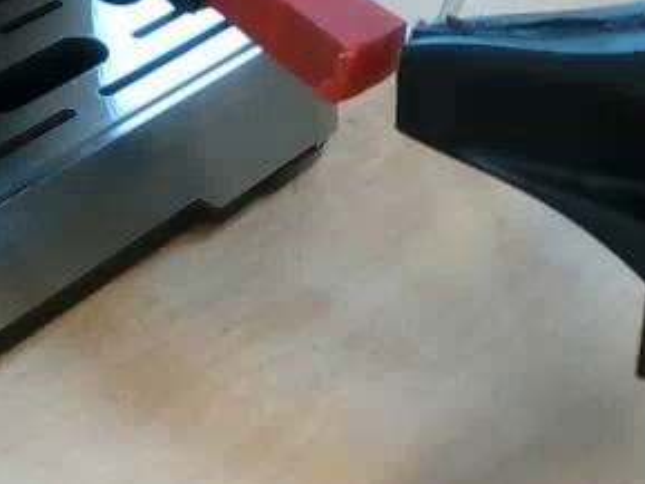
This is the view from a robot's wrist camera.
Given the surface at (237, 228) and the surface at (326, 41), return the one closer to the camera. surface at (326, 41)
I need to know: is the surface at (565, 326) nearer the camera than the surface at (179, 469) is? No
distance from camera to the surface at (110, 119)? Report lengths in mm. 423
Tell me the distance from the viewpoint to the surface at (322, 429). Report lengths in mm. 420
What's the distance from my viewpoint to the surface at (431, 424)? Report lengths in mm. 430
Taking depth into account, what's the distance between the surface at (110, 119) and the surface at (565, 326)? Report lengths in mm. 173
